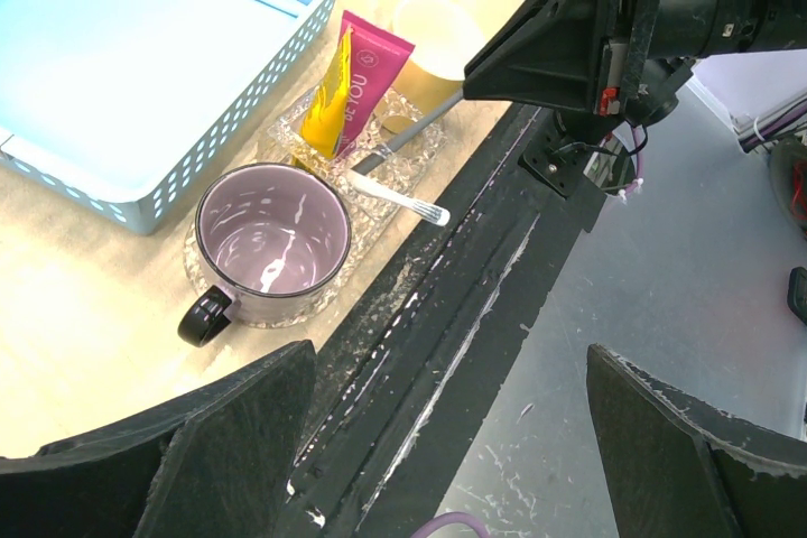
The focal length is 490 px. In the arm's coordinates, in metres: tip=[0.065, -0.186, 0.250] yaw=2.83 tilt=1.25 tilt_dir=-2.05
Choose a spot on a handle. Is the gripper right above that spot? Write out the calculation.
Handle: at (204, 322)
Going straight down, the gripper lands at: (312, 412)
Offset right in the image ≈ -0.077 m
Offset up in the image ≈ 0.039 m
Image right, in the arm's axes = (cos(yaw), sin(yaw)) = (cos(2.83), sin(2.83)) = (-0.952, 0.307)
Image up, in the arm's axes = (-sin(yaw), cos(yaw)) = (-0.307, -0.952)
Move = offset right × image right + offset up × image up = -0.077 × (-0.952, 0.307) + 0.039 × (-0.307, -0.952) = (0.061, -0.061) m
New position = tip + move = (0.065, -0.186) + (0.061, -0.061) = (0.126, -0.247) m
Distance to move = √(0.061² + (-0.061)²) = 0.086 m
Lined up (within 0.02 m)? 0.086 ≥ 0.02, so no
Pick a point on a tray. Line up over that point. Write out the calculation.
Tray: at (122, 73)
Going straight down, the gripper lands at: (312, 412)
Offset right in the image ≈ -0.170 m
Offset up in the image ≈ 0.240 m
Image right, in the arm's axes = (cos(yaw), sin(yaw)) = (cos(2.83), sin(2.83)) = (-0.952, 0.307)
Image up, in the arm's axes = (-sin(yaw), cos(yaw)) = (-0.307, -0.952)
Move = offset right × image right + offset up × image up = -0.170 × (-0.952, 0.307) + 0.240 × (-0.307, -0.952) = (0.088, -0.281) m
New position = tip + move = (0.065, -0.186) + (0.088, -0.281) = (0.153, -0.467) m
Distance to move = √(0.088² + (-0.281)²) = 0.294 m
Lined up to begin with (within 0.02 m)? 0.294 ≥ 0.02, so no
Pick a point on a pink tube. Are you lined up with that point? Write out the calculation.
Pink tube: at (379, 49)
Going straight down, the gripper lands at: (312, 412)
Offset right in the image ≈ -0.009 m (as if seen from straight overhead; perspective puts the point's pixel right of the landing spot)
Offset up in the image ≈ 0.207 m
Image right, in the arm's axes = (cos(yaw), sin(yaw)) = (cos(2.83), sin(2.83)) = (-0.952, 0.307)
Image up, in the arm's axes = (-sin(yaw), cos(yaw)) = (-0.307, -0.952)
Move = offset right × image right + offset up × image up = -0.009 × (-0.952, 0.307) + 0.207 × (-0.307, -0.952) = (-0.055, -0.200) m
New position = tip + move = (0.065, -0.186) + (-0.055, -0.200) = (0.010, -0.386) m
Distance to move = √((-0.055)² + (-0.200)²) = 0.207 m
Lined up (within 0.02 m)? 0.207 ≥ 0.02, so no
